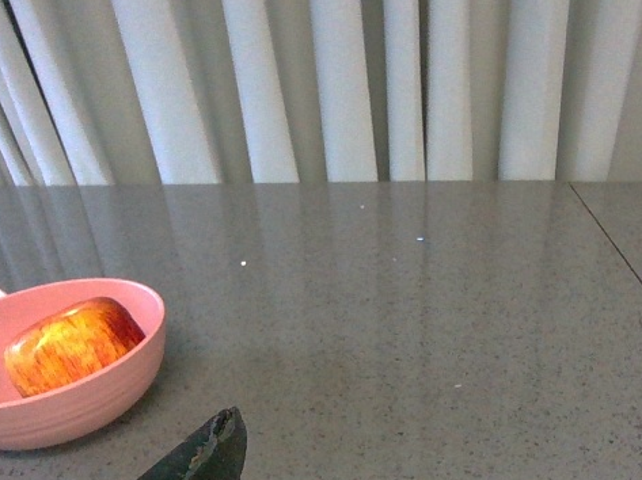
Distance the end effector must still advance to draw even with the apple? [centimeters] 16.6
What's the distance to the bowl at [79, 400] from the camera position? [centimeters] 26.5
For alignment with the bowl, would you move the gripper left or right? left
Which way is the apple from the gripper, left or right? left
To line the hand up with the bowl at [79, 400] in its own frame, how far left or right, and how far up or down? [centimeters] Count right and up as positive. -16.9, -10.7
